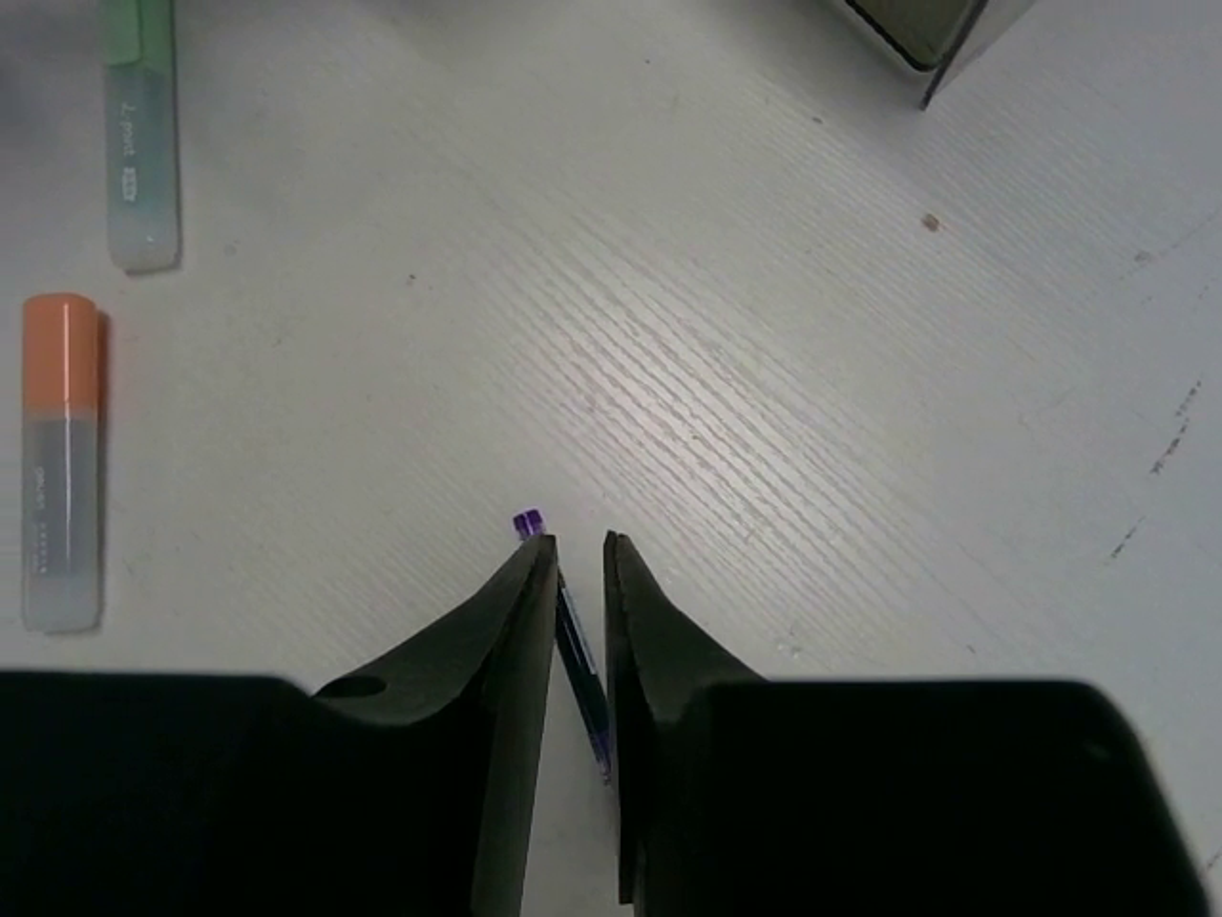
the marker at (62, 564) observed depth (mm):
253
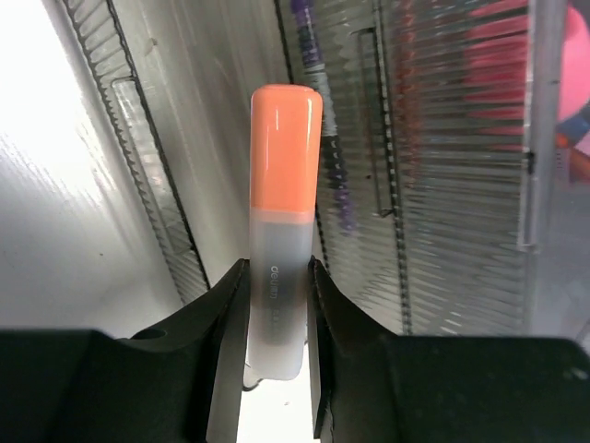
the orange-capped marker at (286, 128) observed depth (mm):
116
